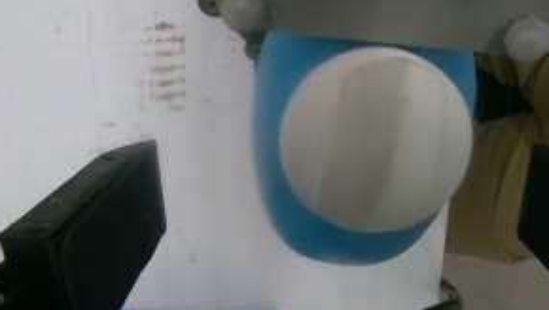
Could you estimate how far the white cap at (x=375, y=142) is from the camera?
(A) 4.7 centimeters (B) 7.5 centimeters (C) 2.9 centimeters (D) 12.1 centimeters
B

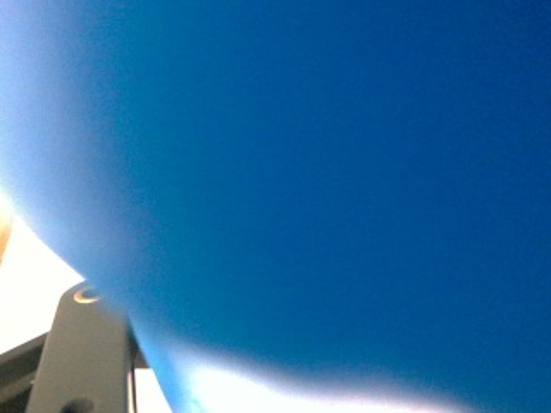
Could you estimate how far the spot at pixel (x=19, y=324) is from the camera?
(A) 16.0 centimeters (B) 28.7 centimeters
A

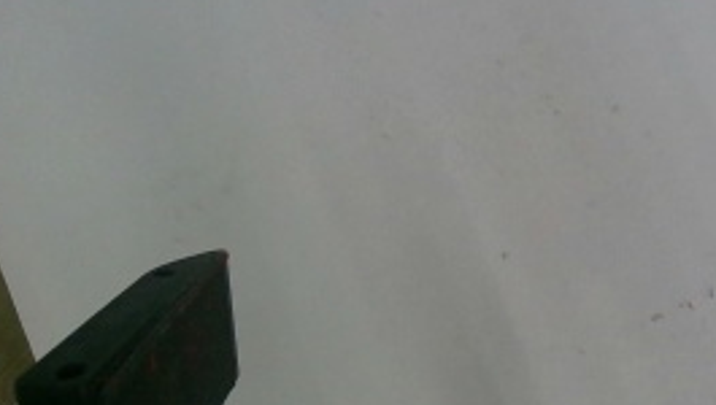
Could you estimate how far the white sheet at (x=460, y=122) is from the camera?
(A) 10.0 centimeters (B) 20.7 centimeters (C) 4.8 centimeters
B

